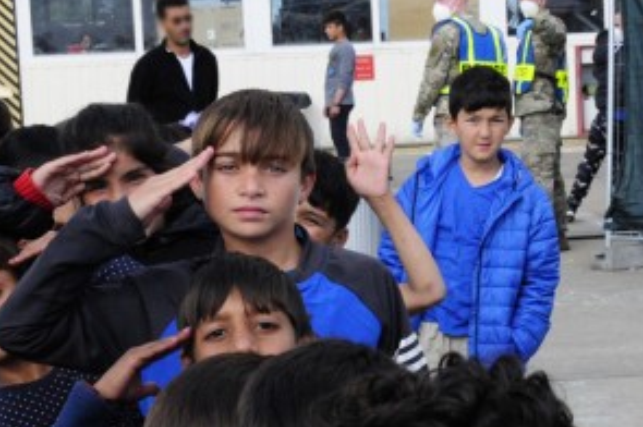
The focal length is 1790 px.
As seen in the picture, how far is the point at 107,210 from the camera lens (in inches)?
137

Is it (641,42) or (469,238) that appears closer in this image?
(469,238)

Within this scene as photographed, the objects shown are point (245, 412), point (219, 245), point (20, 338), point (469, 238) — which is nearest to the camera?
point (245, 412)

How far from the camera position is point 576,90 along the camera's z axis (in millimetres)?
22597

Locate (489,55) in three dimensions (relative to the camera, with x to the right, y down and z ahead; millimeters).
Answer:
(1131, -1067, 12103)

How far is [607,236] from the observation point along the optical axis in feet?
38.7

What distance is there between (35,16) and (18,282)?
19.4m

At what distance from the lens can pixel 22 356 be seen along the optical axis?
351cm

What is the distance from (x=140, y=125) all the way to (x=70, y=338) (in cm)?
97

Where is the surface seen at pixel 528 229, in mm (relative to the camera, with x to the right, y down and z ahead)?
(661, 51, 5706)

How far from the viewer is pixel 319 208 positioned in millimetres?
4971

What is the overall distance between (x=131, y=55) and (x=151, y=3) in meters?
0.70

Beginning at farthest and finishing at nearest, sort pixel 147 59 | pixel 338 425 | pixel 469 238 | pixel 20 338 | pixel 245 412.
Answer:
pixel 147 59 → pixel 469 238 → pixel 20 338 → pixel 245 412 → pixel 338 425

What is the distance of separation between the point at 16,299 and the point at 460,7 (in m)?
9.57

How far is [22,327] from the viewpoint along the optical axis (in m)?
3.47

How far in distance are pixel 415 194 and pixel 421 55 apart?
1680 cm

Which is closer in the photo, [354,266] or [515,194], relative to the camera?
[354,266]

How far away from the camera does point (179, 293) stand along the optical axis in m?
3.61

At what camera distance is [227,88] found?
23165mm

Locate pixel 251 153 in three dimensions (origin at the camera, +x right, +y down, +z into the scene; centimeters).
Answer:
(-14, -12, 363)

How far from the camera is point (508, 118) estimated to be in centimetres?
613

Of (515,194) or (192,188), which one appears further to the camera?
(515,194)

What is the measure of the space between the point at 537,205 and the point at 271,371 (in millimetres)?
3152
